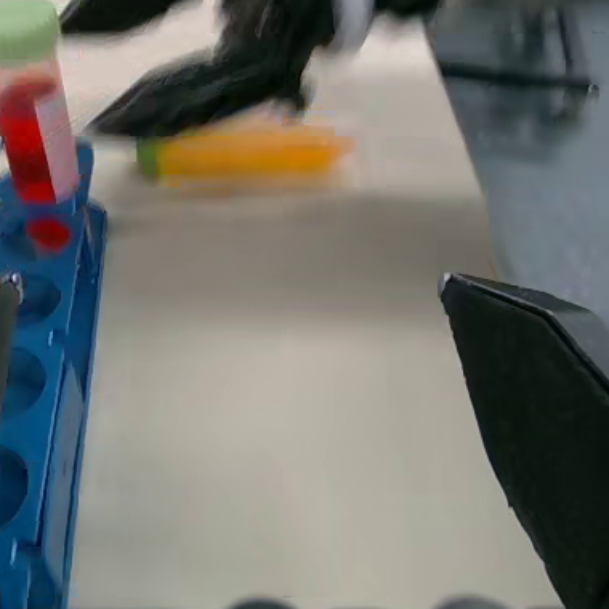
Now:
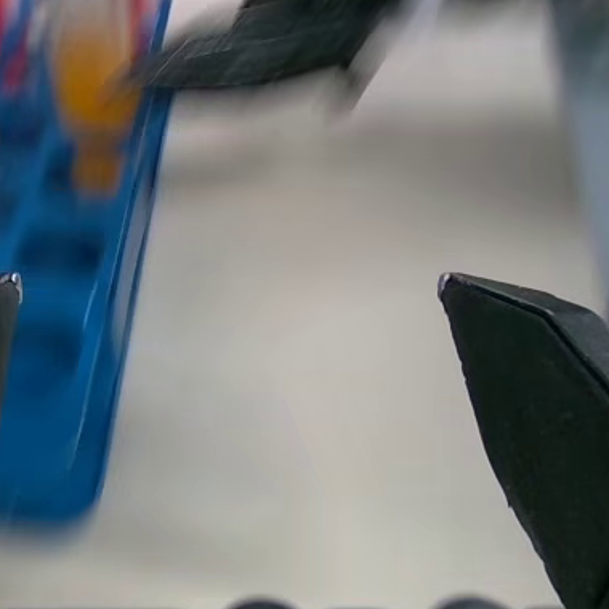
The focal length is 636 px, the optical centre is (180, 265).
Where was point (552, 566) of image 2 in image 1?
on the gripper
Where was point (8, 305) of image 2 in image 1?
on the gripper
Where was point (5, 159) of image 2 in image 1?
out of view
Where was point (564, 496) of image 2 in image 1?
on the gripper
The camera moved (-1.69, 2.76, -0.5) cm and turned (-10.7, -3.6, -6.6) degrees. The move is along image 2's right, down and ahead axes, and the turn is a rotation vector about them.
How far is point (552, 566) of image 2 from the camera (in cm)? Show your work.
In image 1: it moves with the camera, so can't triangulate
Estimated depth ≈ 7.5 cm
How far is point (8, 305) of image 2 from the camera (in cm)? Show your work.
In image 1: it moves with the camera, so can't triangulate
Estimated depth ≈ 9.7 cm
